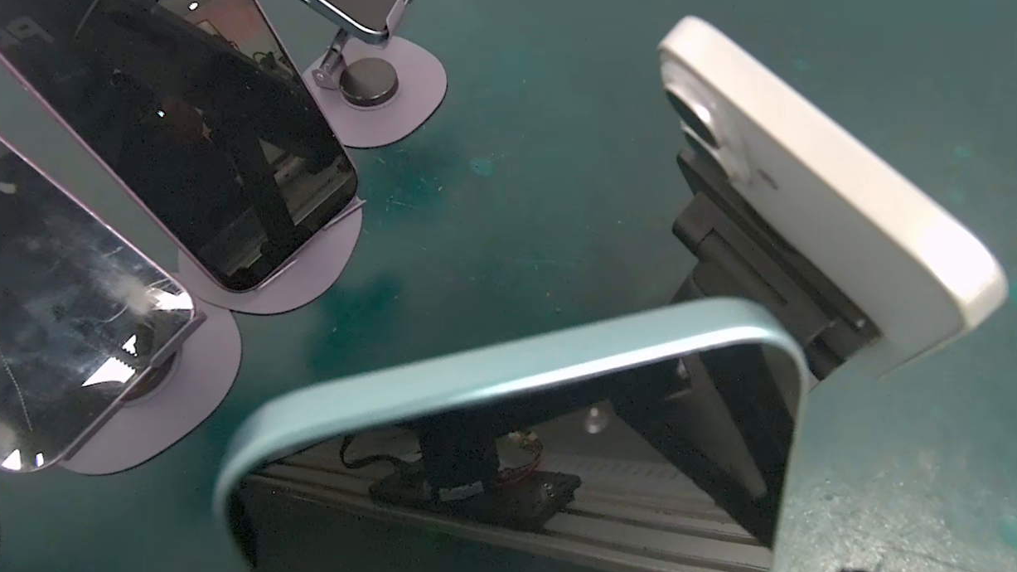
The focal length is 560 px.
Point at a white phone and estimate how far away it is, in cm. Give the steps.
Position in the image: (856, 218)
Opposite edges: (720, 31), (947, 342)
Size in the image = √((947 - 720)² + (342 - 31)²) = 385 px
Physical size ≈ 6.3 cm
Distance from the camera = focal length × physical size / size in the image = 560 × 6.3 / 385 = 9.2 cm
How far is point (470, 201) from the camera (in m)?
0.294
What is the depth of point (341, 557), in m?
0.068
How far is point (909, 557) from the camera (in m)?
0.219
